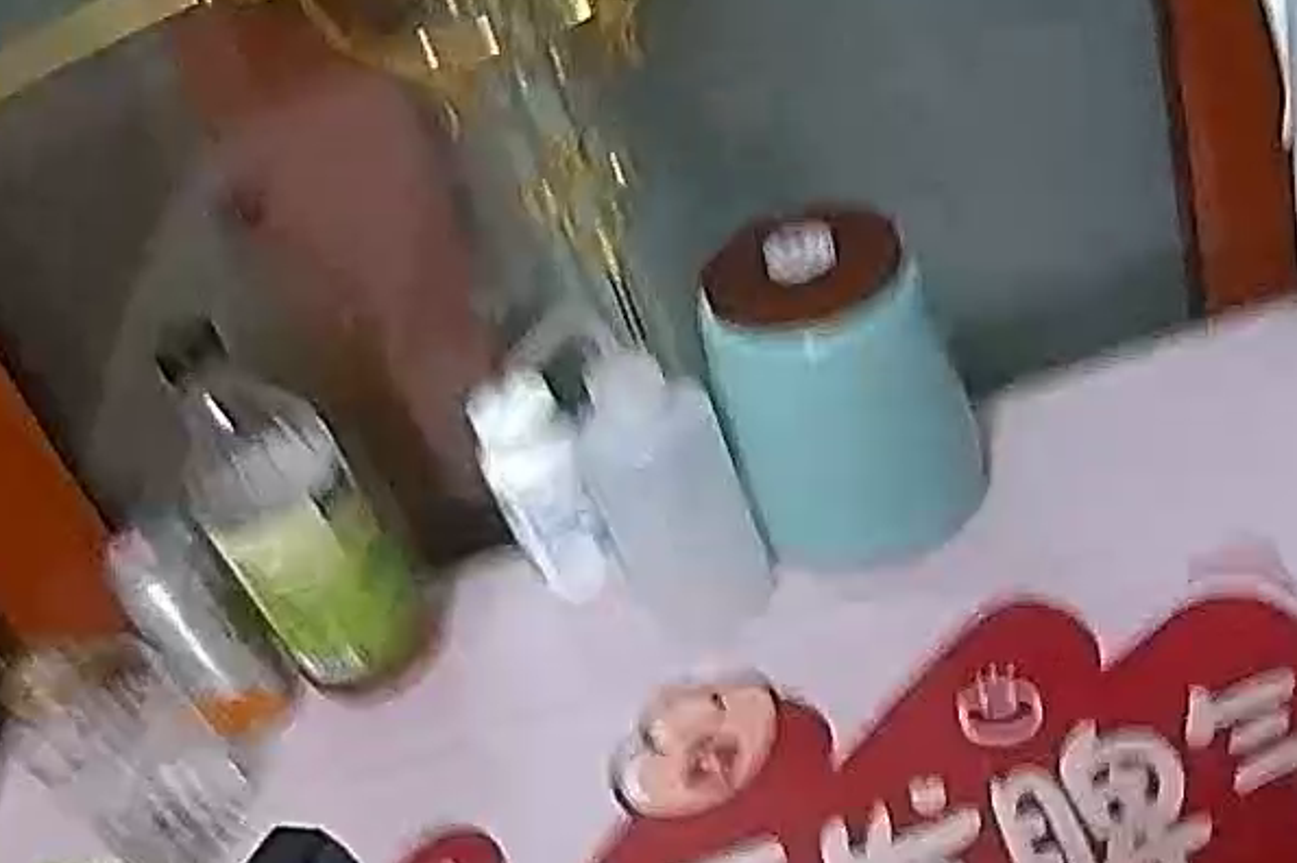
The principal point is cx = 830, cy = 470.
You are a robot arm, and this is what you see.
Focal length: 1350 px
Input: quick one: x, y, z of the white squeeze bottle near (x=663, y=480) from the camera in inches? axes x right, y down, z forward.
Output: (-2.8, -0.1, 22.6)
